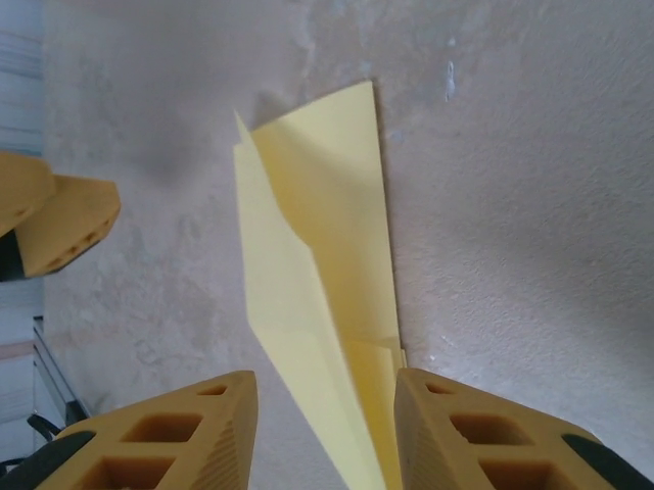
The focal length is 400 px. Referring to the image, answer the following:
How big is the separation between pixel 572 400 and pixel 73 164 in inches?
19.11

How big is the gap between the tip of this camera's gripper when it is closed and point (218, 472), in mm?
34

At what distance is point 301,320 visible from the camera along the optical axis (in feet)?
0.618

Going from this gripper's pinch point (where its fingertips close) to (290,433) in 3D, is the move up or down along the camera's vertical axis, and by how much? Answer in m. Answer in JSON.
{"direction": "down", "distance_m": 0.061}

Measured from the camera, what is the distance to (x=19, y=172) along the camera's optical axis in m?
0.147

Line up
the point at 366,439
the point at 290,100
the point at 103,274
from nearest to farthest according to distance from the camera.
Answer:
the point at 366,439 → the point at 290,100 → the point at 103,274

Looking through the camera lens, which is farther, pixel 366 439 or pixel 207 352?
pixel 207 352

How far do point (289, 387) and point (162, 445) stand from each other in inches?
5.60

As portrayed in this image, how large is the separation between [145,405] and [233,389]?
16 millimetres

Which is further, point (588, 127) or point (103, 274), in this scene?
point (103, 274)

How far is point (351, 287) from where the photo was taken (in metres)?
0.166

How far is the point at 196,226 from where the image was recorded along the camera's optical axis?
251 mm

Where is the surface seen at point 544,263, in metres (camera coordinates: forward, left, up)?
(0.115, -0.063, -0.006)

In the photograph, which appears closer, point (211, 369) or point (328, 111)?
point (328, 111)

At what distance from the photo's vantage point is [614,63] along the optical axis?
10.1 cm

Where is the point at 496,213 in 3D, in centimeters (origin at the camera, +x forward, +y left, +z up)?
(12.3, -5.3, 0.9)

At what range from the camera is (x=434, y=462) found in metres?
0.064

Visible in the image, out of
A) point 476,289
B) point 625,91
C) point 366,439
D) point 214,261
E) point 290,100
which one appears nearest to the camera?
point 625,91

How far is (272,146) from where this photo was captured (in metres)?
0.196

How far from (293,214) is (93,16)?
0.326 metres

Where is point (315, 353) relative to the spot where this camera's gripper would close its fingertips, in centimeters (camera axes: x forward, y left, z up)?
(8.9, 0.5, -1.7)

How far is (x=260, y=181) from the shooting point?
20.4 cm

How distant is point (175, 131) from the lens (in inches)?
10.42

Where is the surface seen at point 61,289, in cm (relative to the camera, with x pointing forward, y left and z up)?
(49.4, 32.6, -5.8)

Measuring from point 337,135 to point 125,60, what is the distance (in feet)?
0.803

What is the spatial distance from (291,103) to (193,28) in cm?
10.9

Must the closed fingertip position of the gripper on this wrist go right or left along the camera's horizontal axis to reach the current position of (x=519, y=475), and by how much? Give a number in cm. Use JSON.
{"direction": "right", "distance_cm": 2.9}
